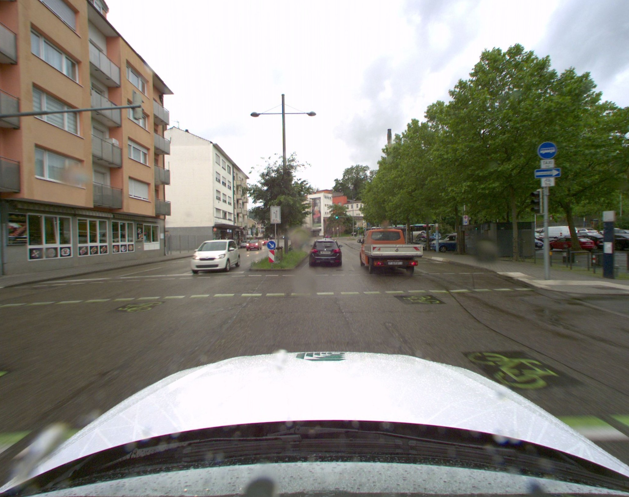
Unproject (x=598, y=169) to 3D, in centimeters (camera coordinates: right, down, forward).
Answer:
(2366, -647, 2437)

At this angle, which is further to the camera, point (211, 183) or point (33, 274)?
point (211, 183)

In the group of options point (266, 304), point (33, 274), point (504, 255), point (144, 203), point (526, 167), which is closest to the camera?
point (266, 304)

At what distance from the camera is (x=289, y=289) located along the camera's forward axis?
904 centimetres

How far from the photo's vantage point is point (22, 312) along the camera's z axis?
679 centimetres

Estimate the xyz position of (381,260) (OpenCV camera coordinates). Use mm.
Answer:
(2645, 469, 11712)

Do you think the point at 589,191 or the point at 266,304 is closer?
the point at 266,304

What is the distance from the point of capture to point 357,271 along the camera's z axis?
43.4 ft

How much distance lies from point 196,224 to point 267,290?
4086 centimetres

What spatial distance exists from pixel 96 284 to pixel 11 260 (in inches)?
282

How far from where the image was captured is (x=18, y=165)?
13.7 metres

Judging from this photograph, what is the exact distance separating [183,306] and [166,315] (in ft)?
2.16

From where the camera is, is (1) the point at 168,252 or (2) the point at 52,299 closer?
(2) the point at 52,299

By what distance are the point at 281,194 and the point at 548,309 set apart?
12.3 meters

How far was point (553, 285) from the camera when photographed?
922 cm

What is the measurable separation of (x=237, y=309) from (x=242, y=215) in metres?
62.9

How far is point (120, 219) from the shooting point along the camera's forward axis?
74.8 ft

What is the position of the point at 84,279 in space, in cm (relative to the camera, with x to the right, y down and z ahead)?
(-1003, 134, 1311)

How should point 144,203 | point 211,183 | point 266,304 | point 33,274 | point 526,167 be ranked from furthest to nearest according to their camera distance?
point 211,183 → point 144,203 → point 526,167 → point 33,274 → point 266,304

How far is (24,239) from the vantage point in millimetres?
14881

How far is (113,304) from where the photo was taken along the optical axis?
7.38 metres

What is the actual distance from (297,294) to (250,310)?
200 centimetres

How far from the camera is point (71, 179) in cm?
1730
